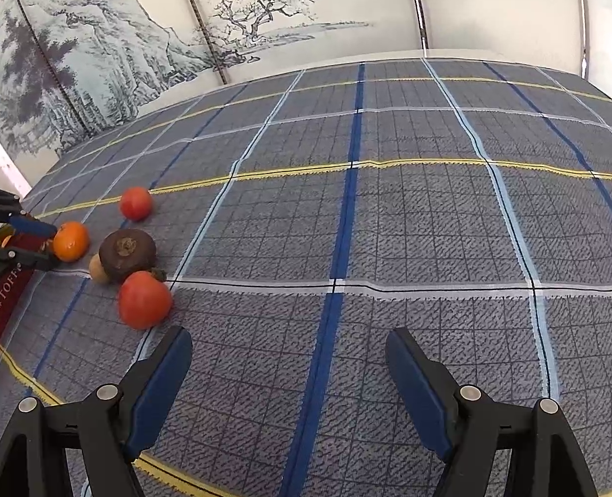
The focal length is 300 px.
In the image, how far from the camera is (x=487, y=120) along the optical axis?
0.759 feet

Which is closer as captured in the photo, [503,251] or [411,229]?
[503,251]

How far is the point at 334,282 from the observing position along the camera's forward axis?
153 millimetres

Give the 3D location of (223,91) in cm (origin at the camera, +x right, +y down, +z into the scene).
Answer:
(-15.1, -29.6, 50.2)

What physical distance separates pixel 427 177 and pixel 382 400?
0.484ft

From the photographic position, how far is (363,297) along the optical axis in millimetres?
143

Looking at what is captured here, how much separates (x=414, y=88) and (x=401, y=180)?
0.195 meters

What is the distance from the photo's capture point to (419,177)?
194 mm

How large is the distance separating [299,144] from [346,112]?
2.93 inches

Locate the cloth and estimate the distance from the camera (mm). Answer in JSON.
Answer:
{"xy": [434, 235], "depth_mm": 158}

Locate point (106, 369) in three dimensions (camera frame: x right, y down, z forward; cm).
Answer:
(-11.9, 7.3, 14.4)

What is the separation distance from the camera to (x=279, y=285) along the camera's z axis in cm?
16.0

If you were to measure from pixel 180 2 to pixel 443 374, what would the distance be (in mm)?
819

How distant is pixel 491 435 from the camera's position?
0.169 feet

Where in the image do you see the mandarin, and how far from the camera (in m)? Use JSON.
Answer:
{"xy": [70, 241], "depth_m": 0.220}

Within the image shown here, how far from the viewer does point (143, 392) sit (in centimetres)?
6.7

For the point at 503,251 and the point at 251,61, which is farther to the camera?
the point at 251,61

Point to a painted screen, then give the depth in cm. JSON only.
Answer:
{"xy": [237, 13], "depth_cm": 53.0}

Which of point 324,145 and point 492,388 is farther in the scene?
point 324,145

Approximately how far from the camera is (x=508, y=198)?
0.162 metres
